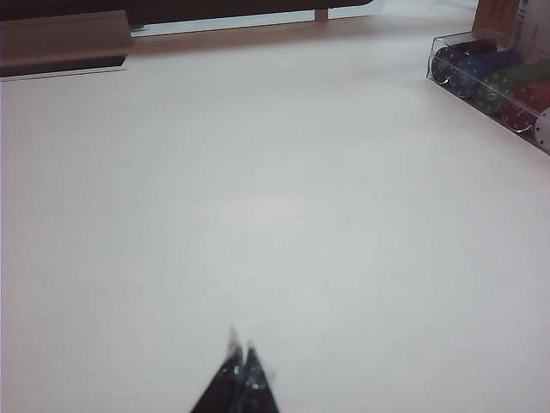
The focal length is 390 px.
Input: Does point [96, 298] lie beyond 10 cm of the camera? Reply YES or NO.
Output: YES
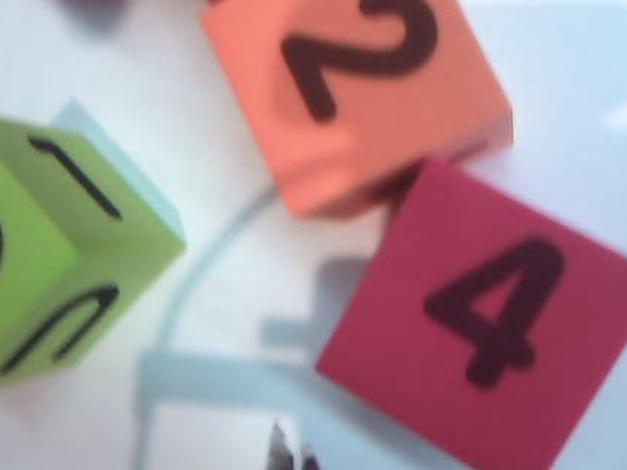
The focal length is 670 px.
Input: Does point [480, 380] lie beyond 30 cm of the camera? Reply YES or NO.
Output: NO
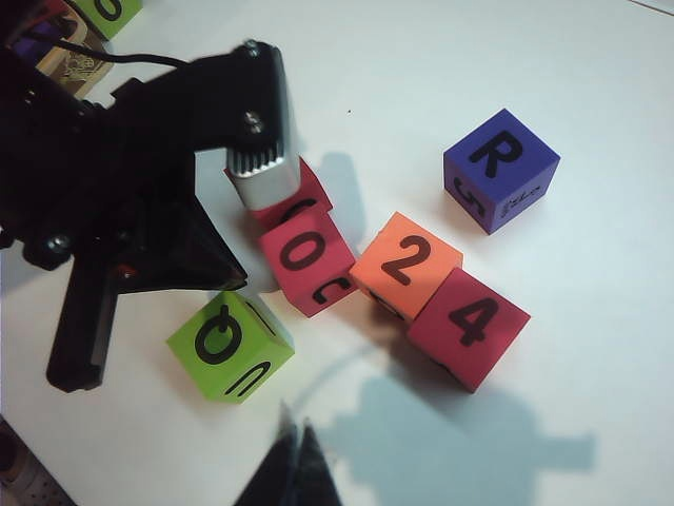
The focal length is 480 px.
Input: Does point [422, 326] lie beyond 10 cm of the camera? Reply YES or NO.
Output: YES
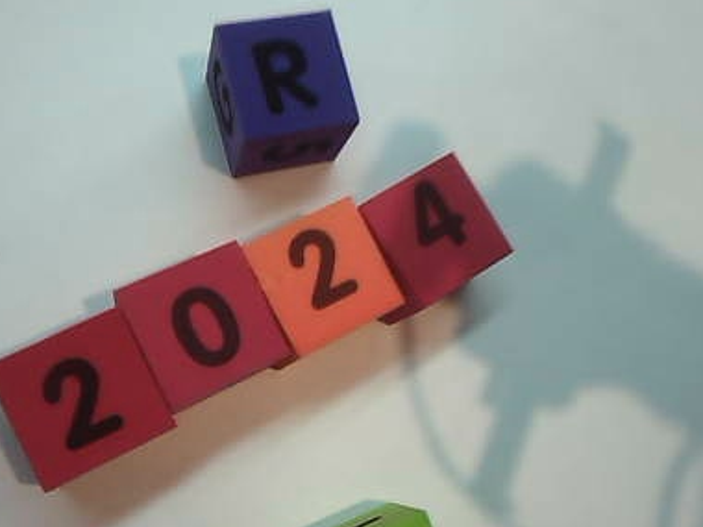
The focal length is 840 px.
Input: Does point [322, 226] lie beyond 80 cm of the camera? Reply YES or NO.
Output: NO
